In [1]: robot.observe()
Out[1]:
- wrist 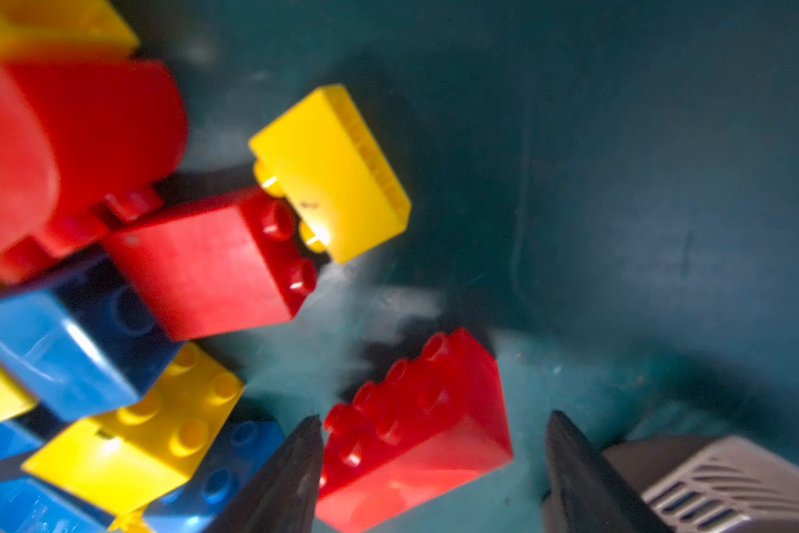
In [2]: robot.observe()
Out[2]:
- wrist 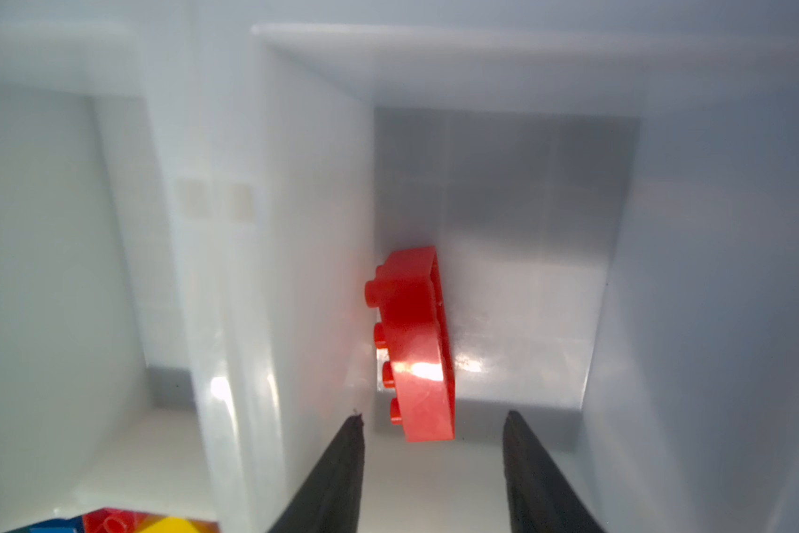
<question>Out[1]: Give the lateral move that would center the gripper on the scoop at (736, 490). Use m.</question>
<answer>The off-center distance of the scoop at (736, 490) from the gripper centerline is 0.120 metres right.</answer>
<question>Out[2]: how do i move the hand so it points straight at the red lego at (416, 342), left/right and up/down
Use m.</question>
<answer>To point right at the red lego at (416, 342), I need to shift 0.002 metres left and 0.014 metres up.</answer>
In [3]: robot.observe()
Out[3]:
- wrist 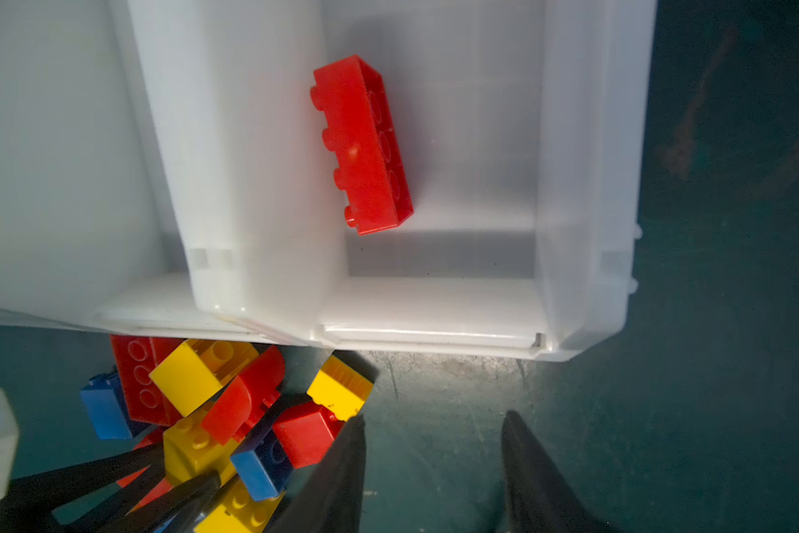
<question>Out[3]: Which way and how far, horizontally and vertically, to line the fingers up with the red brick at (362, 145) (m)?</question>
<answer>For a straight-on approach to the red brick at (362, 145), shift the end effector 0.024 metres left and 0.067 metres up.</answer>
